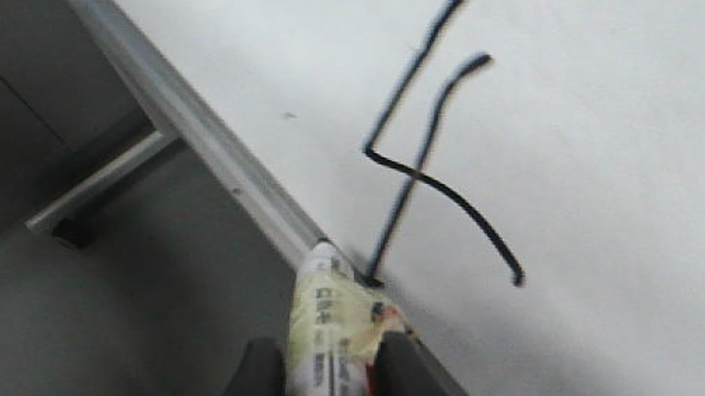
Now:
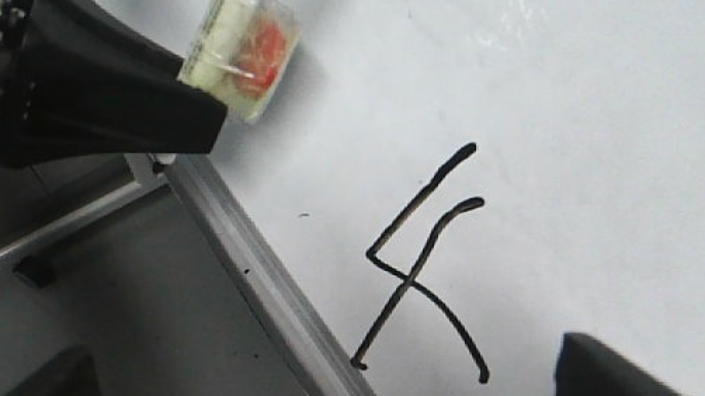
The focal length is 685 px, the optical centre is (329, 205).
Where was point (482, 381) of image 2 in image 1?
[517, 284]
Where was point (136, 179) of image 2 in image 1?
[158, 129]
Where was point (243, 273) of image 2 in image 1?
[233, 193]
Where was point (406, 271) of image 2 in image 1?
[411, 164]
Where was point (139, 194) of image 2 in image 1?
[163, 145]
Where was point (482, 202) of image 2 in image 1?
[489, 60]
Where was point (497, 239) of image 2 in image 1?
[515, 104]
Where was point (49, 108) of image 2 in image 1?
moved
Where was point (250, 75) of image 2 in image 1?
moved
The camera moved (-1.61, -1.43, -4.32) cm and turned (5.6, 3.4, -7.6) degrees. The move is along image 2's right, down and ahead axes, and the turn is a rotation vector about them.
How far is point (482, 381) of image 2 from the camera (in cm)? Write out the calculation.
Match in image 1: (517, 284)
Lens distortion: small
With the camera's turn undone = (517, 284) rotated by (-5.6, -3.4, 7.6) degrees = (460, 373)
Shift in x = 460 - 482 = -22 px
Pixels from centre = 460 - 329 = 131 px
Depth = (focal length × move right - pixels from centre × move ahead) / shift = (685 × (-1.61) - 131 × (-4.32)) / (-22) = (-1102.85 - (-565.92)) / (-22) = -536.93 / (-22) = 24.4 cm
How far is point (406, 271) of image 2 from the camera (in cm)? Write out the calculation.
Match in image 1: (411, 164)
Lens distortion: small
With the camera's turn undone = (411, 164) rotated by (-5.6, -3.4, 7.6) degrees = (370, 239)
Shift in x = 370 - 406 = -36 px
Pixels from centre = 370 - 329 = 41 px
Depth = (focal length × move right - pixels from centre × move ahead) / shift = (685 × (-1.61) - 41 × (-4.32)) / (-36) = (-1102.85 - (-177.12)) / (-36) = -925.73 / (-36) = 25.7 cm
